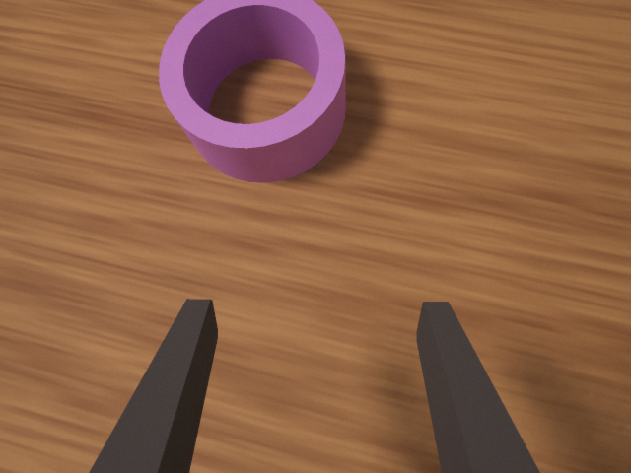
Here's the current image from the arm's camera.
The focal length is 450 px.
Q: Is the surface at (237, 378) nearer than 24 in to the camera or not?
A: Yes
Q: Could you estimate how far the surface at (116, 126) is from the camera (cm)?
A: 29.9 cm
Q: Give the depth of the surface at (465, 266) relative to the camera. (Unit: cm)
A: 25.9 cm
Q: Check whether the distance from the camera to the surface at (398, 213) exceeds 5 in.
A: Yes
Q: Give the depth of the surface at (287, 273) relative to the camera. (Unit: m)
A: 0.265 m
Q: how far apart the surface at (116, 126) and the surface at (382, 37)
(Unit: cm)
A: 18.6 cm
